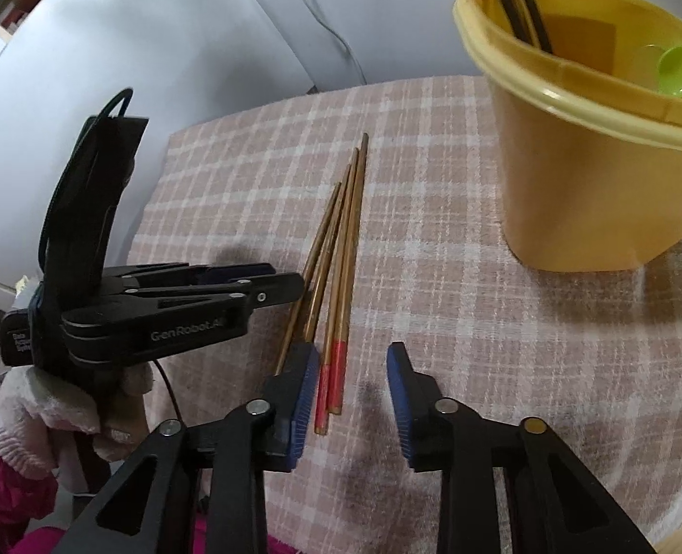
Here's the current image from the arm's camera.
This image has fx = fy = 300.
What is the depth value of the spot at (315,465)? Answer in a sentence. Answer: It's roughly 0.167 meters from the lens.
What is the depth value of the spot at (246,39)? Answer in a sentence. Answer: It's roughly 0.353 meters from the lens.
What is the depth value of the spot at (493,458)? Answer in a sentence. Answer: It's roughly 0.063 meters from the lens.
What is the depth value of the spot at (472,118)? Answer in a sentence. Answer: It's roughly 0.199 meters from the lens.
